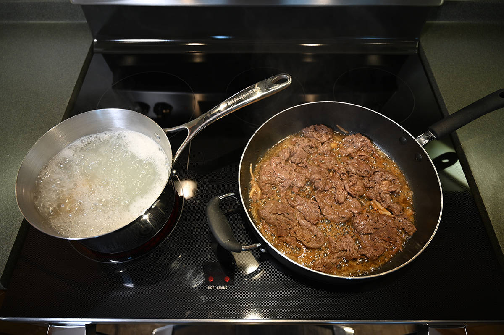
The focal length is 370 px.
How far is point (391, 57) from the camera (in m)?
0.693
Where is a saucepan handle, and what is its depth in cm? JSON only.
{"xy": [232, 106], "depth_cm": 51.7}
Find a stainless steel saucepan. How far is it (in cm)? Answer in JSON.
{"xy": [126, 124], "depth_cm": 51.8}
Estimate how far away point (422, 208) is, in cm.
54.1
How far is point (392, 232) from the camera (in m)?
0.509
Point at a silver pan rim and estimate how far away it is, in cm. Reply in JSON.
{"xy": [315, 271], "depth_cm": 43.5}
